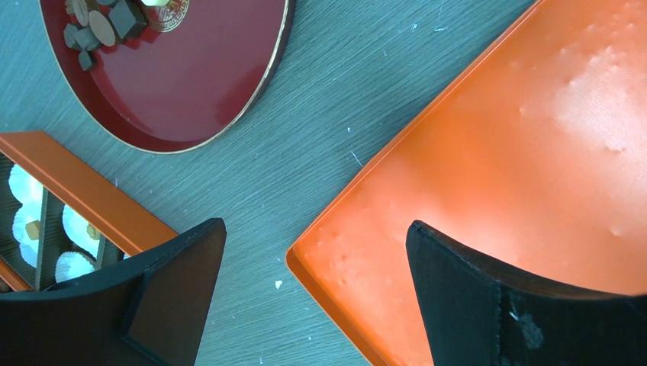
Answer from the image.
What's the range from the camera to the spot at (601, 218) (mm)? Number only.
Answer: 212
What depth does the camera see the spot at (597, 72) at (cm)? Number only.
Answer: 19.6
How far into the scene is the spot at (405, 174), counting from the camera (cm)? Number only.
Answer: 25.7
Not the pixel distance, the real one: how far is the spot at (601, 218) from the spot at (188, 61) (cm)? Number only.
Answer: 35.4
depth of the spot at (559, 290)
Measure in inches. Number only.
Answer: 2.8
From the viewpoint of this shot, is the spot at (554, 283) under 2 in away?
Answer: nope
